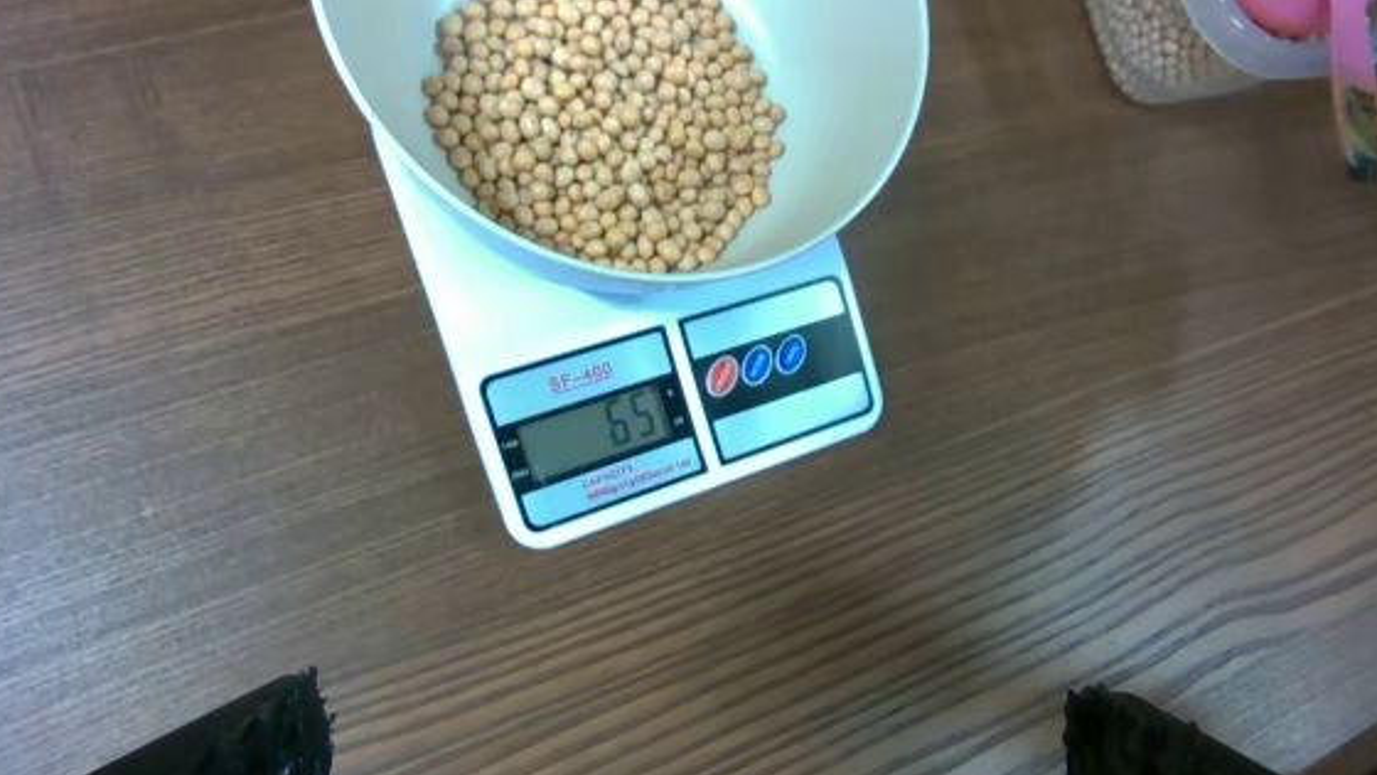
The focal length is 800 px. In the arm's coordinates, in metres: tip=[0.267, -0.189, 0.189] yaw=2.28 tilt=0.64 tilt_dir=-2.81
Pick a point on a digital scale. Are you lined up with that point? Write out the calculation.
Digital scale: pixel (665, 453)
Where the gripper would land if lowered straight down: (567, 604)
Offset right in the image ≈ 0.032 m
Offset up in the image ≈ 0.054 m
Image right, in the arm's axes = (cos(yaw), sin(yaw)) = (cos(2.28), sin(2.28)) = (-0.651, 0.759)
Image up, in the arm's axes = (-sin(yaw), cos(yaw)) = (-0.759, -0.651)
Move = offset right × image right + offset up × image up = 0.032 × (-0.651, 0.759) + 0.054 × (-0.759, -0.651) = (-0.062, -0.011) m
Target = tip + move = (0.267, -0.189) + (-0.062, -0.011) = (0.205, -0.200) m
Length of the move = √((-0.062)² + (-0.011)²) = 0.063 m
Lined up (within 0.02 m)? 0.063 ≥ 0.02, so no
